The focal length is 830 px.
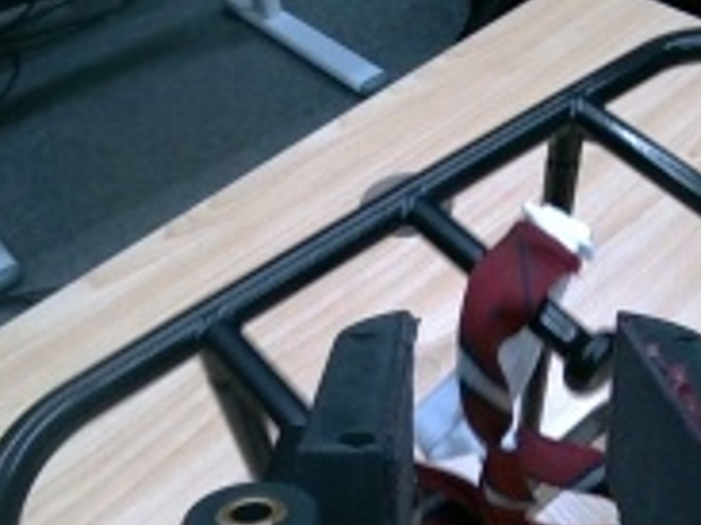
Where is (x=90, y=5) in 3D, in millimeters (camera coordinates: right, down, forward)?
(-547, -541, 1874)

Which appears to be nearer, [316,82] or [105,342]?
[105,342]

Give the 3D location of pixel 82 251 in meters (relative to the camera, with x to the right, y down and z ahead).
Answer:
(-0.416, -0.015, 1.351)

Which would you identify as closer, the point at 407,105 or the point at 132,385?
the point at 132,385

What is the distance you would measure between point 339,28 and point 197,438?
4.750 ft

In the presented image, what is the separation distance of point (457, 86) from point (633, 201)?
137 millimetres

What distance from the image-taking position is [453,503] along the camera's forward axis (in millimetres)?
201

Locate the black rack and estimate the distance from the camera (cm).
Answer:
[254, 289], 14.7 cm

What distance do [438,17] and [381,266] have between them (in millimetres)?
1379

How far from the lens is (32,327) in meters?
0.411

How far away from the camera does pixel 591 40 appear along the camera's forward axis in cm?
52.0

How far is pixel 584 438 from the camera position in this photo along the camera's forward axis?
0.311 metres

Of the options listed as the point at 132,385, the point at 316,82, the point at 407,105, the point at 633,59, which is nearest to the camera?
the point at 132,385

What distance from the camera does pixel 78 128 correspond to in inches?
62.00

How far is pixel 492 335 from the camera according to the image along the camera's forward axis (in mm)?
143

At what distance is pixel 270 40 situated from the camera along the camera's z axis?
1.700 metres

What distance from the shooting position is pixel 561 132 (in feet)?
0.575

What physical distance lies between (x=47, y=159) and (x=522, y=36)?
1.175 m
